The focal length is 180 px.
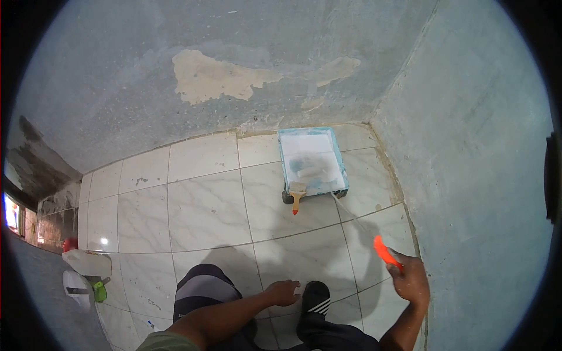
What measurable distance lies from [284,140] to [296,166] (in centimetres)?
14.9

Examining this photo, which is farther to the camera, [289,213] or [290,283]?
[289,213]

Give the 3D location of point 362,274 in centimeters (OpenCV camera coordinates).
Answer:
(37.0, 44.8, 68.3)

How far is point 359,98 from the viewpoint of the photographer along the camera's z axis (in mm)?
862

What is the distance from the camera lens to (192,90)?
62.9 cm

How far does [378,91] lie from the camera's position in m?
0.808

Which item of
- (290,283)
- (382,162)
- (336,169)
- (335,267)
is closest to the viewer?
(290,283)

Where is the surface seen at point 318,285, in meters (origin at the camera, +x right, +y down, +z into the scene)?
(0.149, 0.444, 0.639)

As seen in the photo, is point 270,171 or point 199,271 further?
point 270,171

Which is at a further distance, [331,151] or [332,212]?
[331,151]

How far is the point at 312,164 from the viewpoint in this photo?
0.830 meters

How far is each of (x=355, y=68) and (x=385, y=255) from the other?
29.81 inches

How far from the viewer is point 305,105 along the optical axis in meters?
0.876

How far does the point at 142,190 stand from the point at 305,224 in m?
0.877

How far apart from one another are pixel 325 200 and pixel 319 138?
31.7 centimetres

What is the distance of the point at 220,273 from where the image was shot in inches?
18.43

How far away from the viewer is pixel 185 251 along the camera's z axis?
2.243 ft

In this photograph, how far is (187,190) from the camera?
800 millimetres

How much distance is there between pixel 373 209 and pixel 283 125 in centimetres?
63.3

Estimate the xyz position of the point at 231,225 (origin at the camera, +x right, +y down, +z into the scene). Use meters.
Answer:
(-0.219, 0.210, 0.745)

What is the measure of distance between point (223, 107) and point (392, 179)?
0.957 m

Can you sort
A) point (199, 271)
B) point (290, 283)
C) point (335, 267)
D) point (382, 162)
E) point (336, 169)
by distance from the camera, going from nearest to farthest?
1. point (199, 271)
2. point (290, 283)
3. point (335, 267)
4. point (336, 169)
5. point (382, 162)

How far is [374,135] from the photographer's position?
966 millimetres
